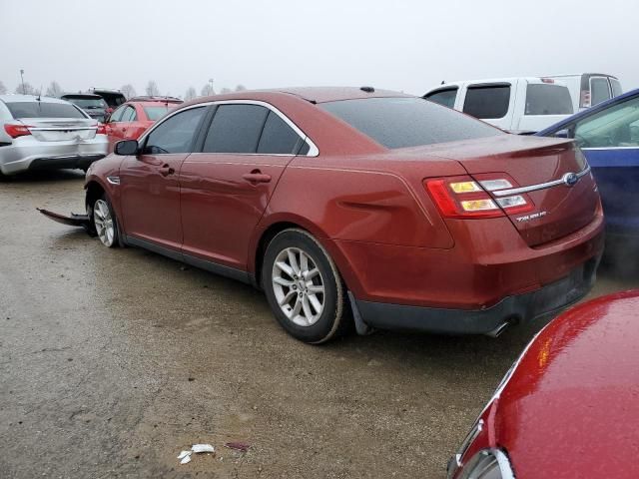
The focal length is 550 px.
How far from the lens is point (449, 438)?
2363 millimetres

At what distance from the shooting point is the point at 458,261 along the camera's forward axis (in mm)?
2475

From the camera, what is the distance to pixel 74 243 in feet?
19.0

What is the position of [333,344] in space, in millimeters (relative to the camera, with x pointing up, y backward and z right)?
(-616, -3217, 85)

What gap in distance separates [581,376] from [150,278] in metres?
3.80

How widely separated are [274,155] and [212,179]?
0.57 m

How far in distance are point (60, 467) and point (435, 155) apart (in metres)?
2.15

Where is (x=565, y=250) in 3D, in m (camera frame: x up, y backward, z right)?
(-0.06, -2.71, 1.21)

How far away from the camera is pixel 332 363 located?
3027 mm

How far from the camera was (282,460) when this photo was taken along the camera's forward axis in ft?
7.34

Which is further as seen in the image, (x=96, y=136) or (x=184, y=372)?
(x=96, y=136)

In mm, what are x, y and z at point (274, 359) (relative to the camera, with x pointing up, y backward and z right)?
(-676, -3092, -255)

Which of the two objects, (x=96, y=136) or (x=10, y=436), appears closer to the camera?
(x=10, y=436)

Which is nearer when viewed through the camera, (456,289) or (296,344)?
(456,289)

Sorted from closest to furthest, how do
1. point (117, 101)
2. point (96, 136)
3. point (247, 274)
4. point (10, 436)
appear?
point (10, 436) → point (247, 274) → point (96, 136) → point (117, 101)

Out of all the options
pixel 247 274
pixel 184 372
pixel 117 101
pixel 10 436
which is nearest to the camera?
pixel 10 436

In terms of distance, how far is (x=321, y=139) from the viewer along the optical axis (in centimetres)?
310

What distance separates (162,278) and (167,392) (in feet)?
6.34

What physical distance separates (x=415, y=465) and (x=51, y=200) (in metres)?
7.78

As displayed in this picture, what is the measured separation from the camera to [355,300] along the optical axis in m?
2.86

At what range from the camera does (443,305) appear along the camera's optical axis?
8.42 feet

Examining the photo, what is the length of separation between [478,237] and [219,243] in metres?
1.88

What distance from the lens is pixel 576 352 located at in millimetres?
1497
